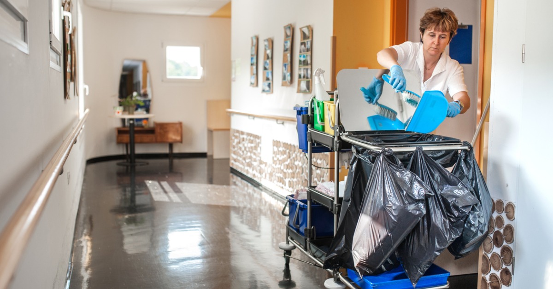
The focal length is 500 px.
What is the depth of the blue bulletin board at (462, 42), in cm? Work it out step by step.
Edges: (461, 24), (460, 63)
True size ≈ 33.4 cm
Size in the image = sqrt((461 - 460)^2 + (63 - 24)^2) = 39 px
Distance = focal length * true size / size in the image = 500 * 33.4 / 39 = 428.2 cm
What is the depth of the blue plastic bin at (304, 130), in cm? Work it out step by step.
Edges: (294, 106), (319, 153)
True size ≈ 37.4 cm
Size in the image = sqrt((319 - 294)^2 + (153 - 106)^2) = 53 px
Distance = focal length * true size / size in the image = 500 * 37.4 / 53 = 352.8 cm
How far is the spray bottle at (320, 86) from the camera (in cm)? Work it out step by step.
Edges: (317, 68), (324, 101)
True size ≈ 22.8 cm
Size in the image = sqrt((324 - 317)^2 + (101 - 68)^2) = 34 px
Distance = focal length * true size / size in the image = 500 * 22.8 / 34 = 335.3 cm
